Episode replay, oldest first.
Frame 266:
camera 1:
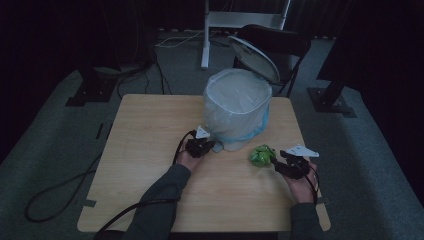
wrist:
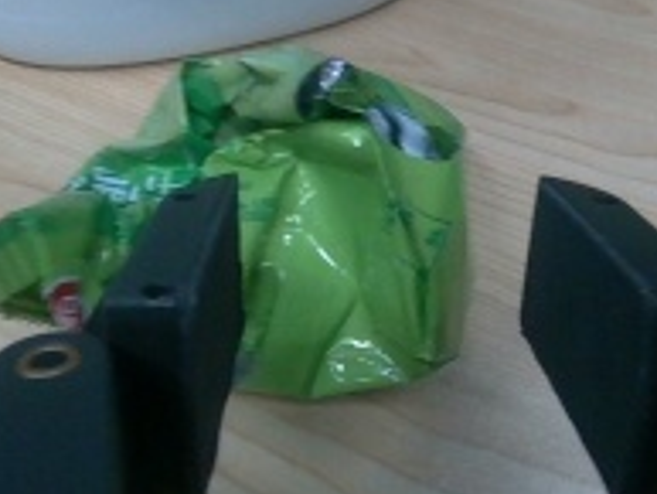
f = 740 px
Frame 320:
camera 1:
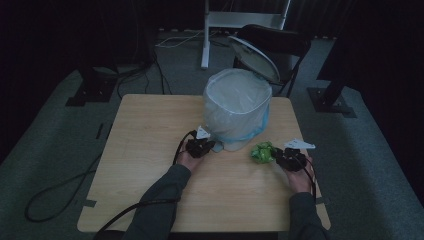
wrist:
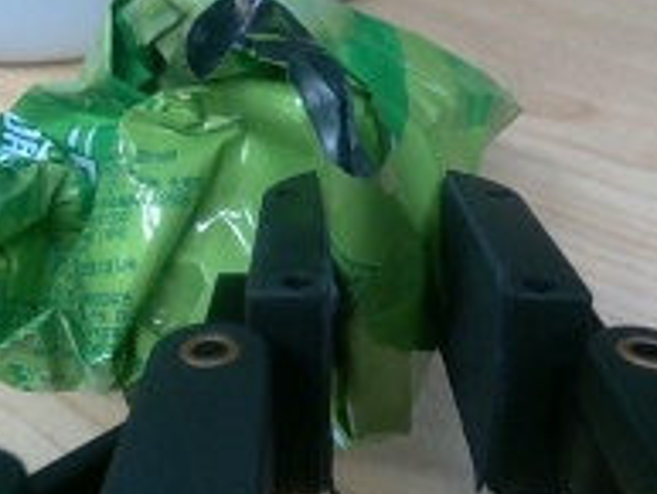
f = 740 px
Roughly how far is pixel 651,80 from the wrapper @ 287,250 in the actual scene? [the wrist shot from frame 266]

Looks like 15.6 cm.

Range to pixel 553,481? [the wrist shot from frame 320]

Roughly 8.2 cm.

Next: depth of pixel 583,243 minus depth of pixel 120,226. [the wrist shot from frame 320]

About 6.8 cm further away.

